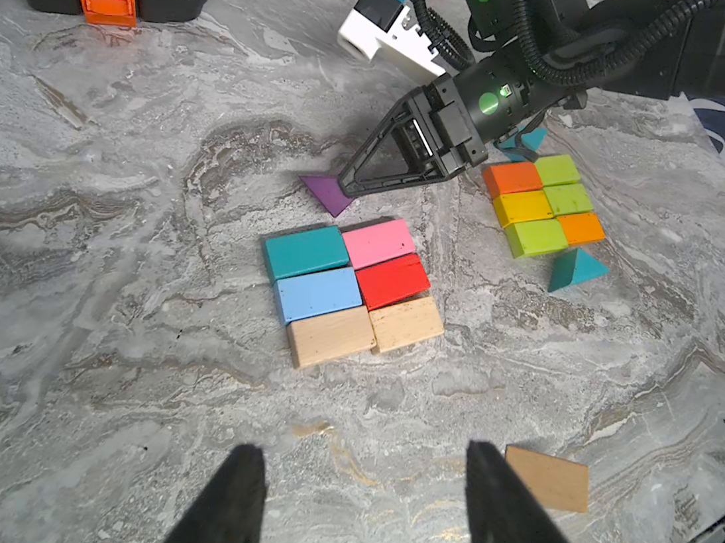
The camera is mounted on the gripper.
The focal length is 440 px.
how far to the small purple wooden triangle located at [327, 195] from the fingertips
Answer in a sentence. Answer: From the fingertips, the distance to the small purple wooden triangle located at [327, 195] comes to 28.3 cm.
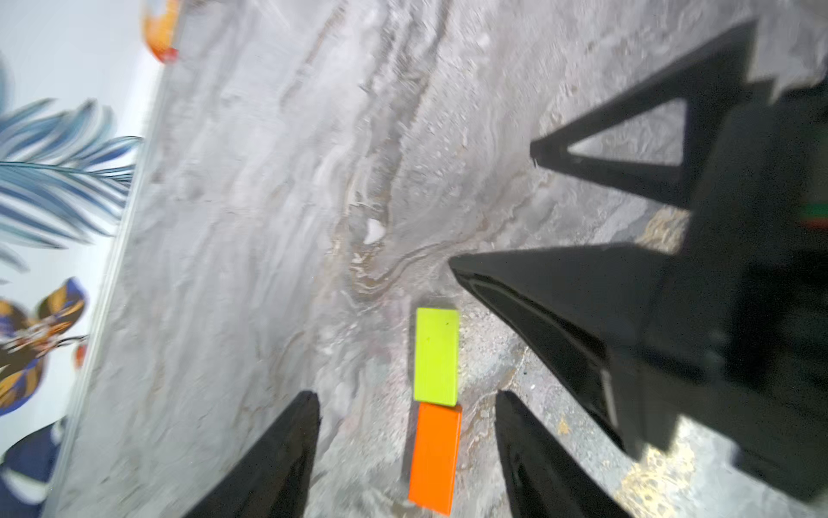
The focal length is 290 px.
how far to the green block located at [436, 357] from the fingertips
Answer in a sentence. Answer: From the fingertips, the distance to the green block located at [436, 357] comes to 10.9 cm.
